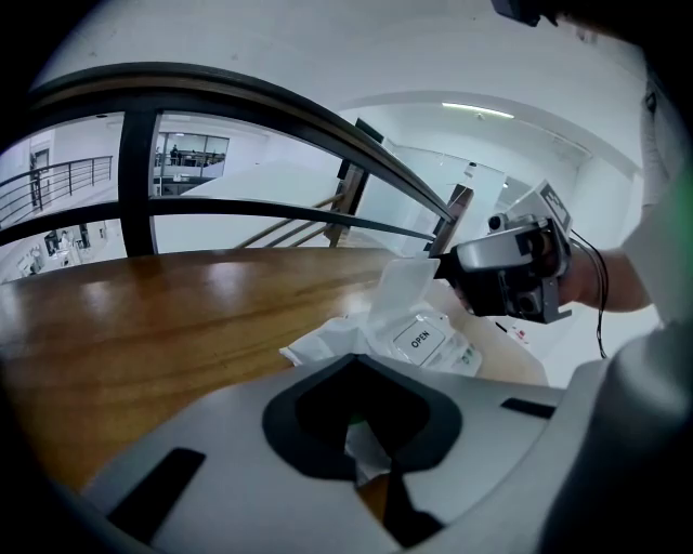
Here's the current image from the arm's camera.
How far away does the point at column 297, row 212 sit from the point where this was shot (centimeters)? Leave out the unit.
36.7
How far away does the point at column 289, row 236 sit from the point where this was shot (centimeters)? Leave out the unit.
197.2
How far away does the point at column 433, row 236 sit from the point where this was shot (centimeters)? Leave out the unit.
105.9
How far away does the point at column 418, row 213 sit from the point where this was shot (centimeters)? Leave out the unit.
322.6
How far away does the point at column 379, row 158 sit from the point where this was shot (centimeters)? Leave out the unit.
39.4
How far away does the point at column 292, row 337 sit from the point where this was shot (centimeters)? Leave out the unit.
14.7
